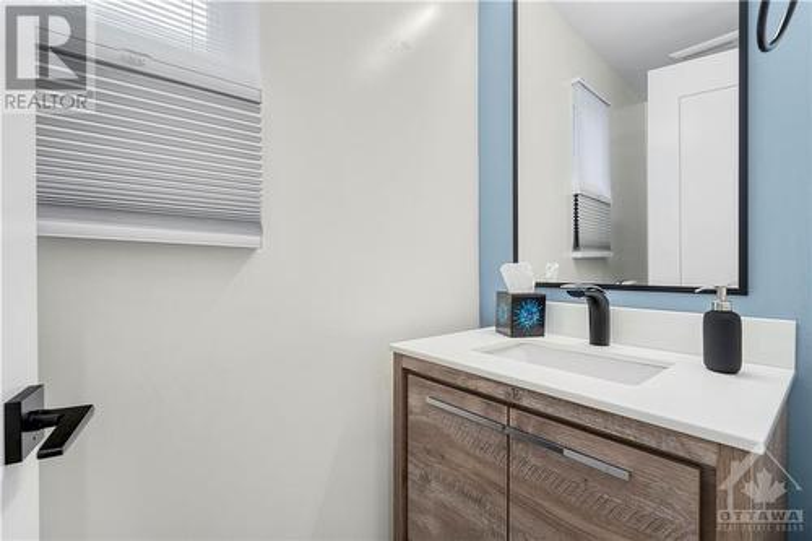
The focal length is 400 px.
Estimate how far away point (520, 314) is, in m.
1.274
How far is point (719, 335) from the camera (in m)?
0.867
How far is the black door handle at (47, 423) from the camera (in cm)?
45.0
